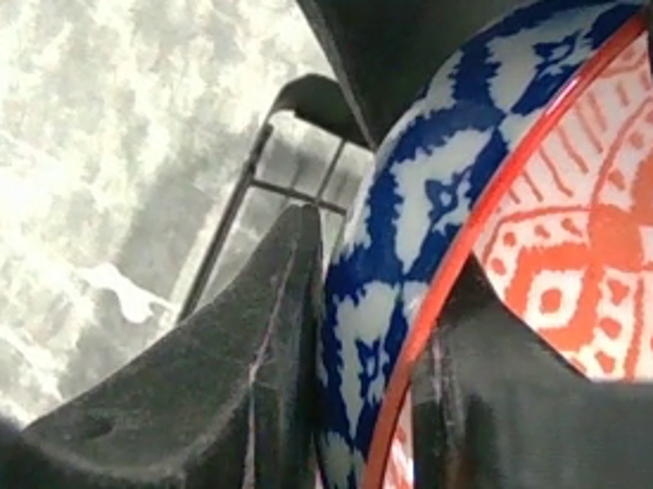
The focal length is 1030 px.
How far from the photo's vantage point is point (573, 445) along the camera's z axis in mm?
34

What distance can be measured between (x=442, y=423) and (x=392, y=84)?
0.292 feet

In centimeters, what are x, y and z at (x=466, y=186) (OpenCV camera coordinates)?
(1.3, -0.5, 9.4)

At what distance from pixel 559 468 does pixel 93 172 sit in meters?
0.430

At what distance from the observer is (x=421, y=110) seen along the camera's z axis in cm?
11.2

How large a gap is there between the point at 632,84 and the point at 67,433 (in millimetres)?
106

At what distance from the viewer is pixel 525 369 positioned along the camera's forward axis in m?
0.088

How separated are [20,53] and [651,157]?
0.346 m

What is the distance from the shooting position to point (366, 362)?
102 millimetres

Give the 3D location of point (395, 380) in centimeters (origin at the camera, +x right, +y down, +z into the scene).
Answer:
(0.7, 1.2, 9.7)

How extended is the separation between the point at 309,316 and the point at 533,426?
8.2 centimetres

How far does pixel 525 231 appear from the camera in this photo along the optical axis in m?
0.160

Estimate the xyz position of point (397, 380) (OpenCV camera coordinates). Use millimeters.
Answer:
(7, 12, 96)

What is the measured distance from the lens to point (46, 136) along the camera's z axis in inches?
17.55

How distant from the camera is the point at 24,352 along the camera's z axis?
0.432m

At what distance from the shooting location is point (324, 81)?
0.430m

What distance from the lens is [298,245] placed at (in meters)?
0.130
